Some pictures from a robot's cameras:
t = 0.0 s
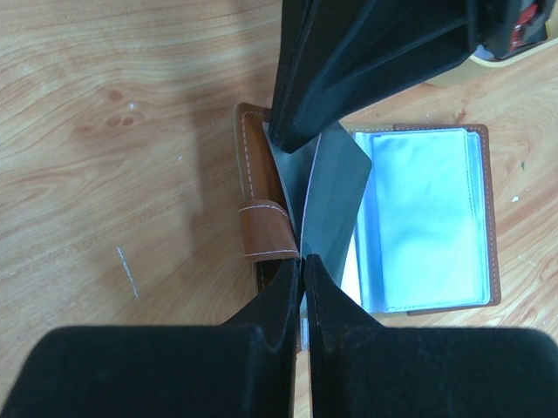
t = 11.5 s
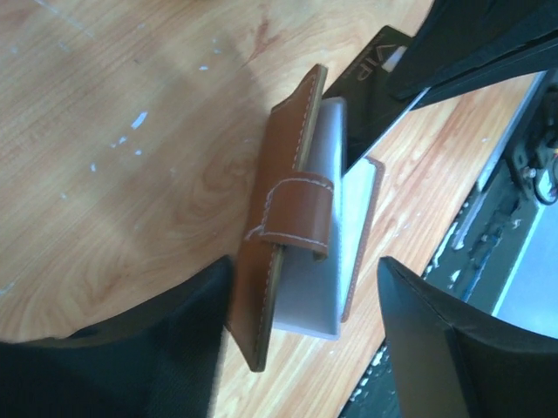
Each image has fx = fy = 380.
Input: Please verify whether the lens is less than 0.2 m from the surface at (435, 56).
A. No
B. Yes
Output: B
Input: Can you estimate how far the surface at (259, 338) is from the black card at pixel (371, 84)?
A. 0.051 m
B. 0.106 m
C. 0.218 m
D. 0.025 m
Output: B
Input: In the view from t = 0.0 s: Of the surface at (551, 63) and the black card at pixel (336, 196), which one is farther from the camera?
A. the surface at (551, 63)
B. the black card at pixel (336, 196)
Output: A
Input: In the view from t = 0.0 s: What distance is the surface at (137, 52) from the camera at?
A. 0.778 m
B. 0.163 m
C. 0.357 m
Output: B
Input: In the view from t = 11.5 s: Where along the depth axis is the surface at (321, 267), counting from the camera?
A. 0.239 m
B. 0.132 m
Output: B
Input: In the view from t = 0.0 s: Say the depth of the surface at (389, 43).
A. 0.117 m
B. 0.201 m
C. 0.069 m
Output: A
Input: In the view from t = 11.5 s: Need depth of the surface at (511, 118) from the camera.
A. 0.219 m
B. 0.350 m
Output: B
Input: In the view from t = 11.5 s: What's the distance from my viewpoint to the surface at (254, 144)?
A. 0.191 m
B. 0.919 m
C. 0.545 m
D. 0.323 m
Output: A
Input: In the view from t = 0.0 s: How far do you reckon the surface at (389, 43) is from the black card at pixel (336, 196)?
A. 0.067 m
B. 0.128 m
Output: A
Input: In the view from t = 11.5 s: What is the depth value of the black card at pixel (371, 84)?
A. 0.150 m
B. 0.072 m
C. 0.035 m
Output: A
